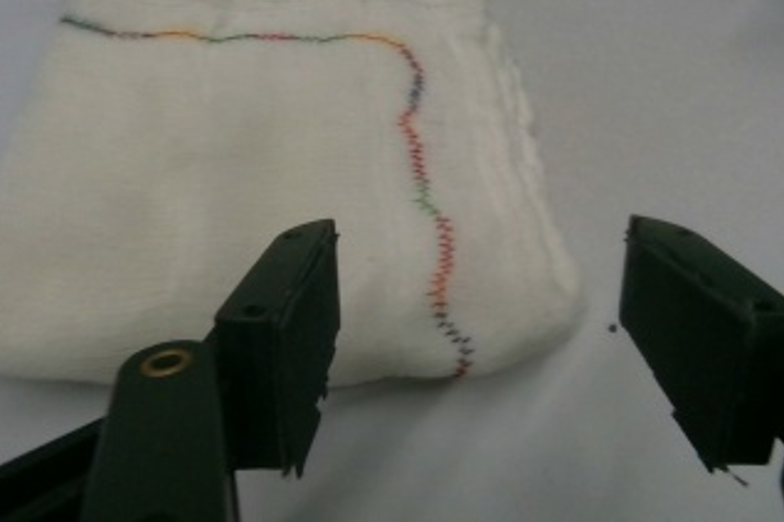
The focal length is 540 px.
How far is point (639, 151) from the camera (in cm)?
18.6
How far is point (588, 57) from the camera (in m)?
0.208
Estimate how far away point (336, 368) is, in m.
0.125
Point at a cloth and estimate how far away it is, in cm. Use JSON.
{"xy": [262, 102], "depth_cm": 15.4}
